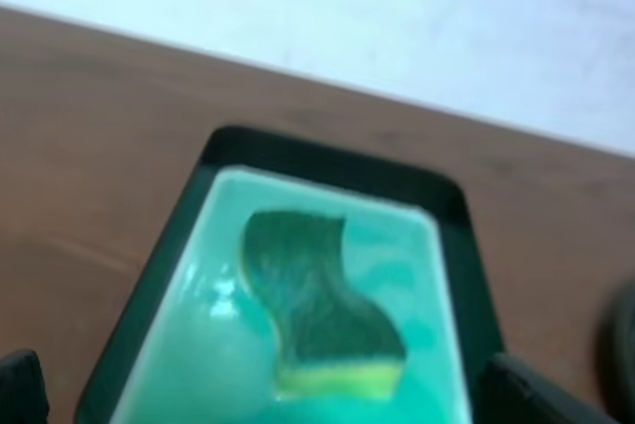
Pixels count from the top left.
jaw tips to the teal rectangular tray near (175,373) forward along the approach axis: 12.9cm
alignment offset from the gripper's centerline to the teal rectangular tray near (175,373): 4.2cm to the left / 12.6cm down
